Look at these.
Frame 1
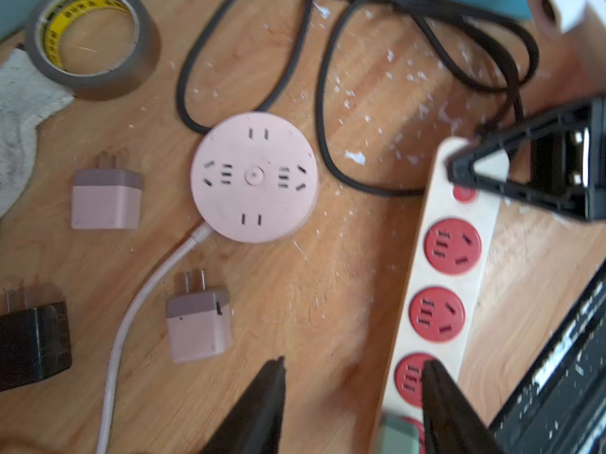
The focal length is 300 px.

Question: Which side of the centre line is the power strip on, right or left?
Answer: right

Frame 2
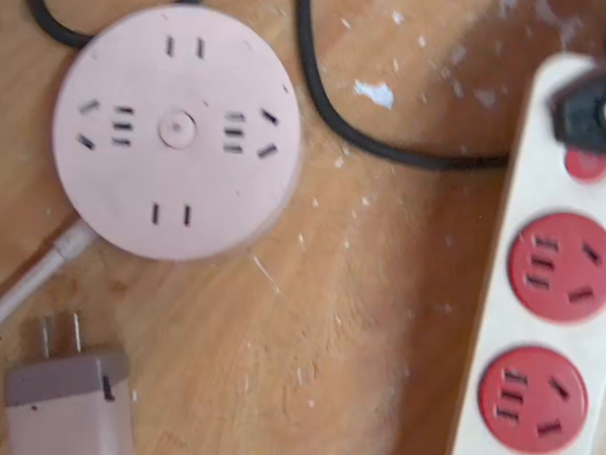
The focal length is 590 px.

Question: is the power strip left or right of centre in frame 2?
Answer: right

